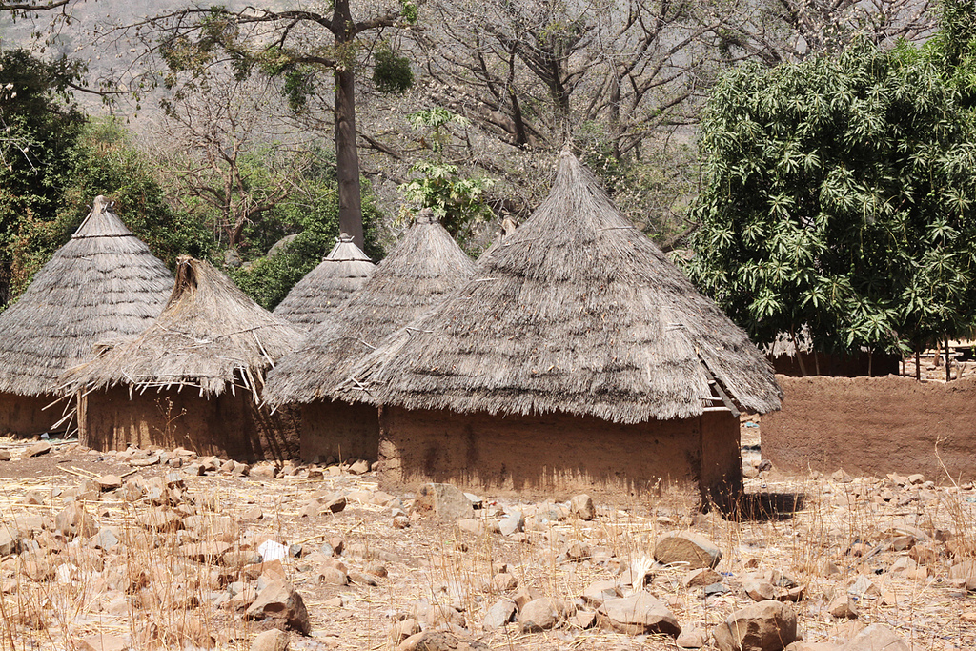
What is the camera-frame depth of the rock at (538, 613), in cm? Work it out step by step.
Edge pixels: (518, 616), (558, 616)
True span parallel to the image plane ≈ 22.5 cm
Span in the image = 558 - 518 = 40 px
Focal length ≈ 1920 px
Depth = focal length · true span / span in the image = 1920 · 22.5 / 40 = 1080.0 cm
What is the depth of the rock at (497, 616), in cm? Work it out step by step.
Edge pixels: (483, 627), (514, 603)
True span parallel to the image plane ≈ 23.0 cm
Span in the image = √((514 - 483)² + (627 - 603)²) = 39 px
Depth = focal length · true span / span in the image = 1920 · 23.0 / 39 = 1132.3 cm
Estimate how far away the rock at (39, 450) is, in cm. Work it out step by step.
Edge pixels: (21, 456), (52, 446)
True span parallel to the image plane ≈ 41.6 cm
Span in the image = √((52 - 21)² + (456 - 446)²) = 33 px
Depth = focal length · true span / span in the image = 1920 · 41.6 / 33 = 2420.4 cm
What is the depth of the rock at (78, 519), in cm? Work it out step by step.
Edge pixels: (55, 522), (95, 522)
True span parallel to the image plane ≈ 29.7 cm
Span in the image = 95 - 55 = 40 px
Depth = focal length · true span / span in the image = 1920 · 29.7 / 40 = 1425.6 cm
